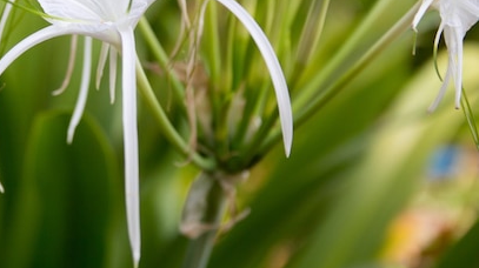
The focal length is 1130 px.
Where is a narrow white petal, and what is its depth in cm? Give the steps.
Location: (131, 142)
Endpoints: (126, 29), (135, 267)
Apparent size = sqrt((135 - 126)**2 + (267 - 29)**2) = 238 px
True size ~ 7.1 cm
Distance = focal length * true size / apparent size = 1130 * 7.1 / 238 = 33.7 cm
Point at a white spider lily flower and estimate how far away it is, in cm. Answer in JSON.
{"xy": [102, 17], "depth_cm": 36.6}
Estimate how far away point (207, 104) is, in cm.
48.6
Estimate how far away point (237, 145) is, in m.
0.475
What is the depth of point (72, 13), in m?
0.363
